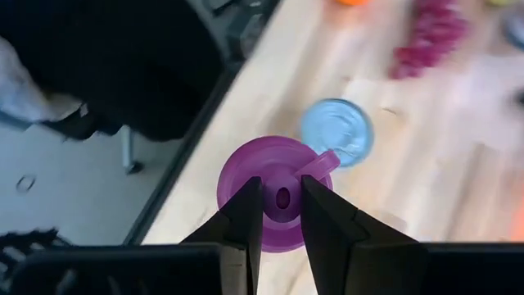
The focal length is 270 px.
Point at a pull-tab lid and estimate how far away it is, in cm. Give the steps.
Location: (337, 128)
Edge pixels: (306, 112), (370, 147)
Apparent span = √((370 - 306)² + (147 - 112)²) = 73 px
Actual span ≈ 8.6 cm
Depth = focal length · actual span / apparent span = 270 · 8.6 / 73 = 31.8 cm
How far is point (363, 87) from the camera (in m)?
0.360
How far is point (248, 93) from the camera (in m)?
0.362
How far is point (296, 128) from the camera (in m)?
0.349
